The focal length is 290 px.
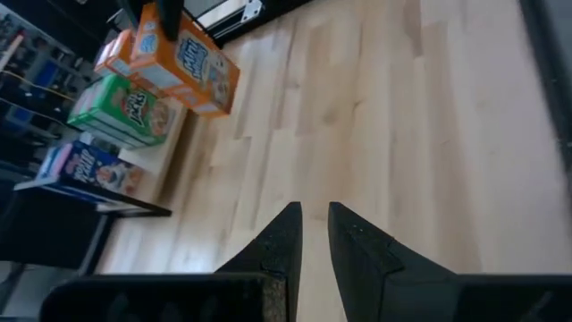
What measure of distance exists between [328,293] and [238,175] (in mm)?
229

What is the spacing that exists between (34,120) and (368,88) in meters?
4.43

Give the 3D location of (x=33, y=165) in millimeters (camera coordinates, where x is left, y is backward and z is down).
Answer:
(2840, -3188, 15)

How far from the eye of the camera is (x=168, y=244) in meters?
0.48

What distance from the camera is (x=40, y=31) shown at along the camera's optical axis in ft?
13.53

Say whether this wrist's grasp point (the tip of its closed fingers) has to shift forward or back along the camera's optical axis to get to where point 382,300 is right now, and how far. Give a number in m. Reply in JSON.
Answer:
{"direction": "back", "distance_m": 0.051}

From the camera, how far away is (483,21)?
0.32 meters

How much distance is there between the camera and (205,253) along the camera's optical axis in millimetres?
425

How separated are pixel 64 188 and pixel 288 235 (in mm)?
545

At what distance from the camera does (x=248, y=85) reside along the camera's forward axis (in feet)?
1.79

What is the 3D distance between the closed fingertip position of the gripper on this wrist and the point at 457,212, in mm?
209

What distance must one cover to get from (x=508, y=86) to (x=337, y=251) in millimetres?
294

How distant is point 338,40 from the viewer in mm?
454

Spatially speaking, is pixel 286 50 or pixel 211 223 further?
pixel 286 50

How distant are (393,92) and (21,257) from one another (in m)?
2.73

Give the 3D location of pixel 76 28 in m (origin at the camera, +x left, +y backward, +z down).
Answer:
(3.304, -4.458, -2.108)

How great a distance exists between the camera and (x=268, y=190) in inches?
15.97

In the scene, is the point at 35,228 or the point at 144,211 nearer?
the point at 144,211

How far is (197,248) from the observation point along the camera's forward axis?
439 millimetres

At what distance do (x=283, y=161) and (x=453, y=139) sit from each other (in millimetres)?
213

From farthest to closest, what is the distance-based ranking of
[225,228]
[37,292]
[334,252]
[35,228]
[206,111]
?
[37,292] > [35,228] > [225,228] > [206,111] > [334,252]

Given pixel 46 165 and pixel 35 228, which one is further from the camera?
pixel 35 228

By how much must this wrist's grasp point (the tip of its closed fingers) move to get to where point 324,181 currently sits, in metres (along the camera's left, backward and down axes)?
(-0.035, -0.249, 0.002)

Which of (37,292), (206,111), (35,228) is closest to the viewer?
(206,111)

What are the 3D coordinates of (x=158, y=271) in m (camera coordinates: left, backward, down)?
(0.212, -0.469, 0.176)

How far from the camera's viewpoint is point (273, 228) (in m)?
0.08

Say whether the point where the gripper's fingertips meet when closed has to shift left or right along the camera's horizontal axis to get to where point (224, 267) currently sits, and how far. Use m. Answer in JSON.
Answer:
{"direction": "left", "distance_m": 0.024}
